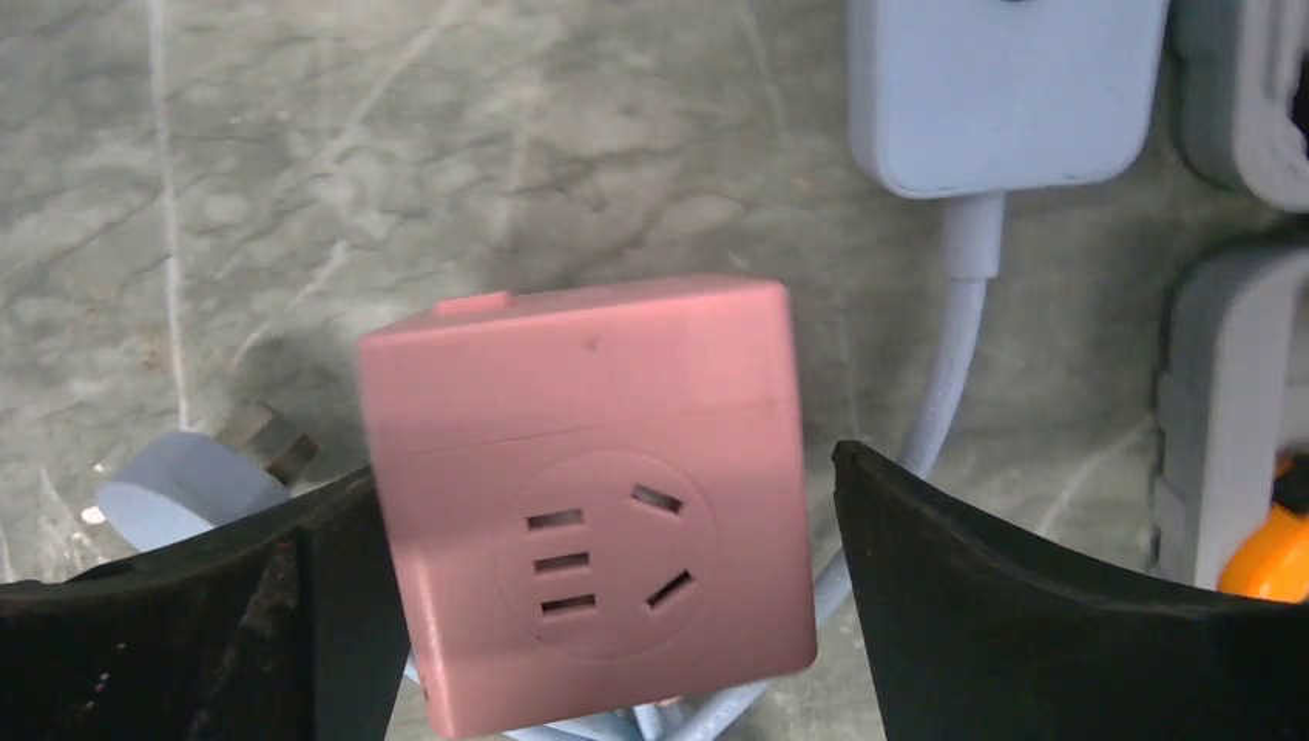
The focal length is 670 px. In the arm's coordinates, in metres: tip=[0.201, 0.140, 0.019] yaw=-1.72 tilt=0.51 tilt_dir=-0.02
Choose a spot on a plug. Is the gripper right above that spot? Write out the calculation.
Plug: at (584, 412)
Where the gripper would land: (640, 451)
Offset right in the image ~ -0.001 m
Offset up in the image ~ 0.033 m
Image right, in the arm's axes = (cos(yaw), sin(yaw)) = (cos(-1.72), sin(-1.72)) = (-0.149, -0.989)
Image up, in the arm's axes = (-sin(yaw), cos(yaw)) = (0.989, -0.149)
Move = offset right * image right + offset up * image up = -0.001 * (-0.149, -0.989) + 0.033 * (0.989, -0.149) = (0.033, -0.004) m
Target = tip + move = (0.201, 0.140) + (0.033, -0.004) = (0.234, 0.136) m
Length of the move = sqrt(0.033**2 + (-0.004)**2) = 0.033 m
Lined up (within 0.02 m)? 0.033 >= 0.02, so no
